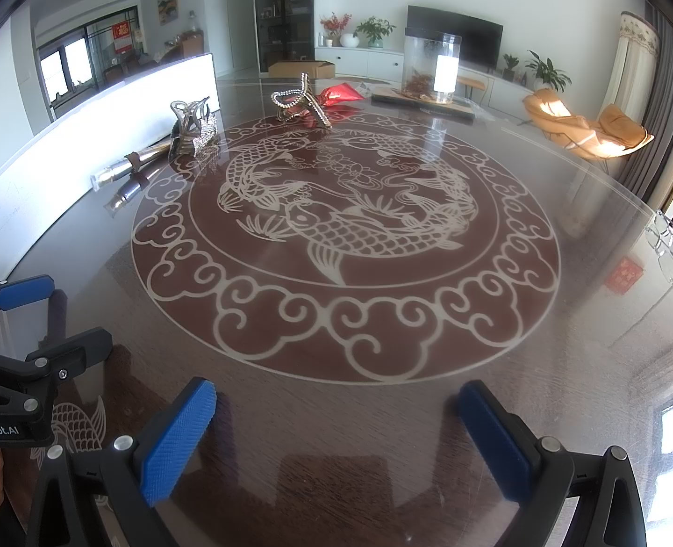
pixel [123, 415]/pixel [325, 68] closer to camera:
Pixel [123, 415].
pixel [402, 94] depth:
37.6 centimetres.
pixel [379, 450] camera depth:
9.4 centimetres.
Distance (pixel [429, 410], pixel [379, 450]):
2.7 centimetres.
